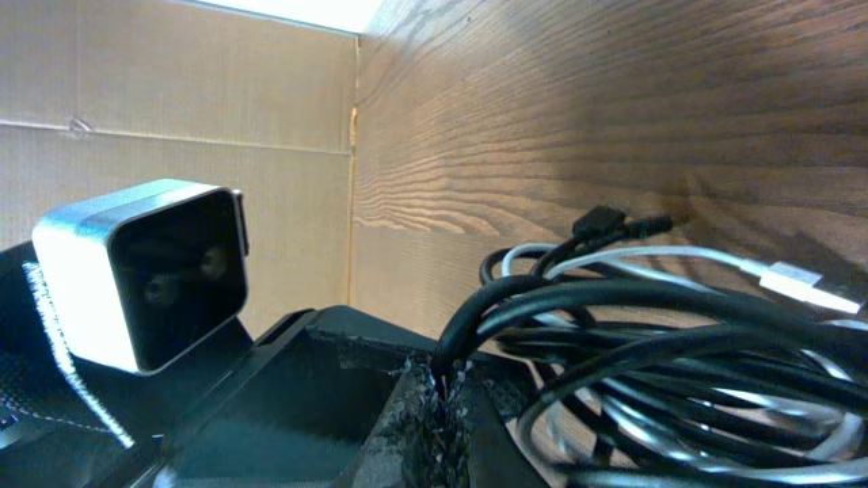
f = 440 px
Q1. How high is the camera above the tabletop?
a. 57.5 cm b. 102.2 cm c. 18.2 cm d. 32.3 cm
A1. c.

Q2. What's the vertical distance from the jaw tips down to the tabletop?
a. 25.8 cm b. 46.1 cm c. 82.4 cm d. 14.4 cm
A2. d.

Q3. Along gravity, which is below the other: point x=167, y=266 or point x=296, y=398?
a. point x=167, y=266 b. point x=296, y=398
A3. b.

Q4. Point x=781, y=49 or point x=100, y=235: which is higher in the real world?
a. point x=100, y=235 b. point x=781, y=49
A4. a.

